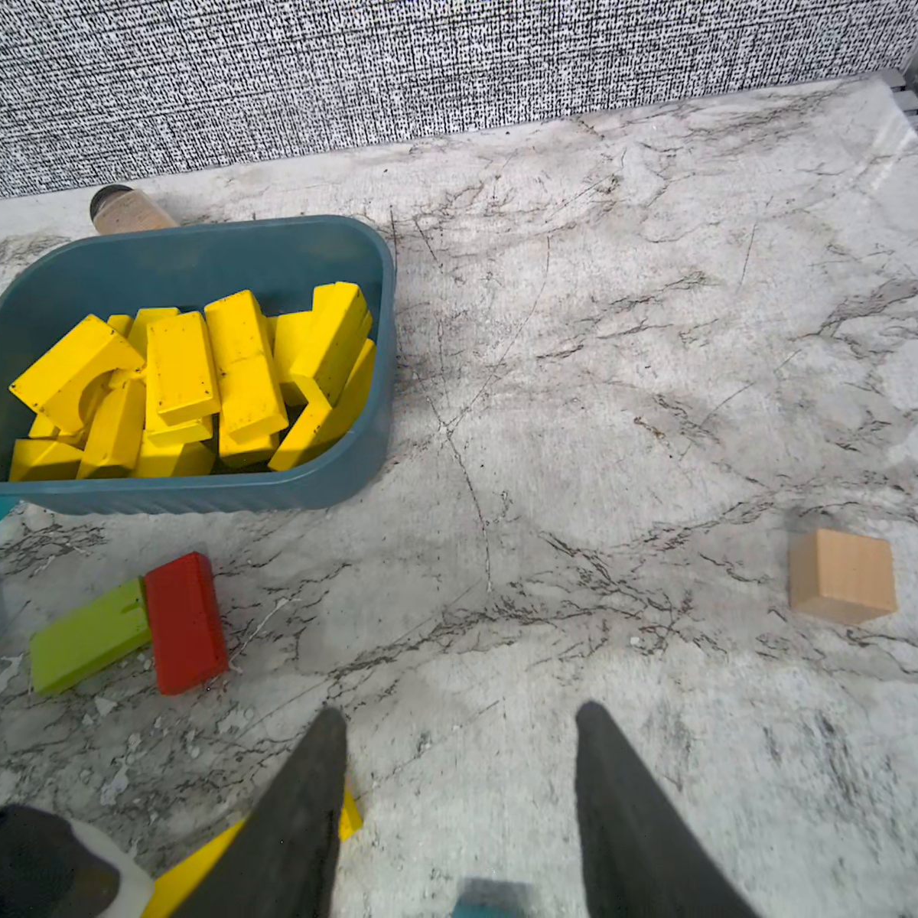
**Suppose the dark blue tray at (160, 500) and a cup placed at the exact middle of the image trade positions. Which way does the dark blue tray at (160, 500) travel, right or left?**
Right

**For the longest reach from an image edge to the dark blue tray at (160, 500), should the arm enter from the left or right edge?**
Right

